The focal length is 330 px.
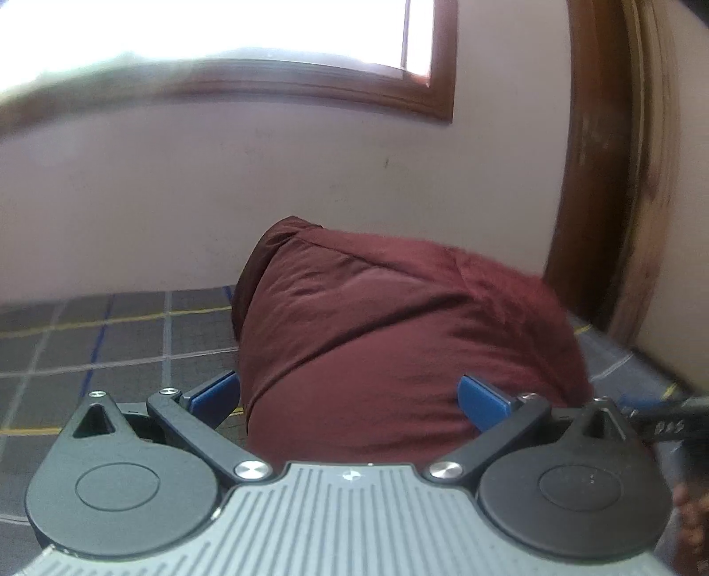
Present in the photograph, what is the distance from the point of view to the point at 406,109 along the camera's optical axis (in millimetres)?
572

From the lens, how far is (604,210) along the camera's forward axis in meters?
0.991

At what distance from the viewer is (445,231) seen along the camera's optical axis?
2.383 feet

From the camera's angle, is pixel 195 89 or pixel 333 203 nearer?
pixel 195 89

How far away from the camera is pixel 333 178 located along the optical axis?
0.581 metres

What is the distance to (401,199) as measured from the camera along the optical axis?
0.653m

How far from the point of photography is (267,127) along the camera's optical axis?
1.627 ft

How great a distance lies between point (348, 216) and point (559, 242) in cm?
76.7

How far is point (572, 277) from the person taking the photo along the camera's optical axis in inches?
41.26

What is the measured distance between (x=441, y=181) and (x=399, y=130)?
15.1 centimetres

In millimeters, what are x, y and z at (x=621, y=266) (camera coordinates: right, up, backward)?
(1176, 140, -1084)

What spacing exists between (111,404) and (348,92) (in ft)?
1.990

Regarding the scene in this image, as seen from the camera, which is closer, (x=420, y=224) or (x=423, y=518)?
(x=423, y=518)

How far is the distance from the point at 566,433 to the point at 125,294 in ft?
1.943

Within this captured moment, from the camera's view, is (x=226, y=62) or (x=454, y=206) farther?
(x=454, y=206)

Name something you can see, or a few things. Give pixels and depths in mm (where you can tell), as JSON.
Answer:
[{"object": "grey plaid bedsheet", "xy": [111, 337], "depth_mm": 353}, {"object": "wood-framed window", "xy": [310, 84]}, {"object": "maroon garment", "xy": [390, 337]}, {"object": "pale wall", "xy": [222, 186], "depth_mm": 506}]

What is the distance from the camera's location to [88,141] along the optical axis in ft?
1.207

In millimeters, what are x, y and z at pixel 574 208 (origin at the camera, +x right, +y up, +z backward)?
(758, 308, -910)
